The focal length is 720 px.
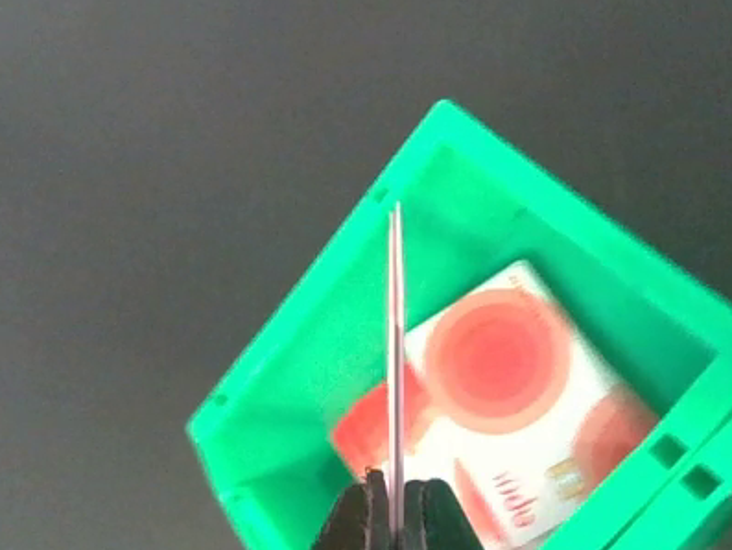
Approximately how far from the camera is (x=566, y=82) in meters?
0.286

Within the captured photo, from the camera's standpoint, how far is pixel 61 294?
444 millimetres

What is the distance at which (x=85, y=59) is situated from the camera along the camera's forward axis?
48.6 cm

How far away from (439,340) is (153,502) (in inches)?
7.32

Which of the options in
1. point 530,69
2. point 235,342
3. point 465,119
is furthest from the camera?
point 235,342

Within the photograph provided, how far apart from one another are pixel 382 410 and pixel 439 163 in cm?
10.8

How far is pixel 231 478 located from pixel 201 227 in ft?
0.515

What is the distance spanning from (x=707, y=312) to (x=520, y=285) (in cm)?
10.1

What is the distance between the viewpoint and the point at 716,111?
0.251m

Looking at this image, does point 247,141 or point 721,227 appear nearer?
point 721,227

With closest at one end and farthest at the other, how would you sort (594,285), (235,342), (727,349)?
(727,349) < (594,285) < (235,342)

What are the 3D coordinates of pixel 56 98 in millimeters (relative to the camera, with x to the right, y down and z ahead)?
(-214, -121, 497)

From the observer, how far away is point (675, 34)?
0.265 metres

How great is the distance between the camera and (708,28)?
25.8cm

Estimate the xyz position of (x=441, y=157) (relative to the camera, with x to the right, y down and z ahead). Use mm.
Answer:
(24, -37, 225)

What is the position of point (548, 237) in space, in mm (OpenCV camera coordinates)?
(68, -14, 267)

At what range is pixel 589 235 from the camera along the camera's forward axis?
18.9 cm

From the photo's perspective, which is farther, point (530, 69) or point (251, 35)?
point (251, 35)

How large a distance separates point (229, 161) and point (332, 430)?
0.164m

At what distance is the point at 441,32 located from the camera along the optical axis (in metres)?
0.326

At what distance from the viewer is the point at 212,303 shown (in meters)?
0.370

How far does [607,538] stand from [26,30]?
21.49 inches

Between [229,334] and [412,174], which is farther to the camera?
[229,334]
